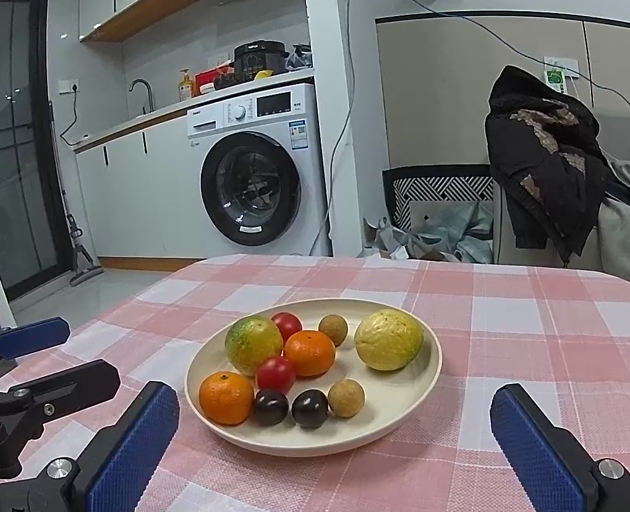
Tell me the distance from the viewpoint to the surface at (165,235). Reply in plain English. About 199.3cm.
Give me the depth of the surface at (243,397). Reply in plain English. Roughly 23.8cm.
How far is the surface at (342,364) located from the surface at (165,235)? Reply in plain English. Around 190.5cm.
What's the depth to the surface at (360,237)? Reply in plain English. About 147.5cm from the camera.
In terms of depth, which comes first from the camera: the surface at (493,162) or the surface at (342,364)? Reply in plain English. the surface at (342,364)
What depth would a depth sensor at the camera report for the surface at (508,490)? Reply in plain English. 16.0cm from the camera.
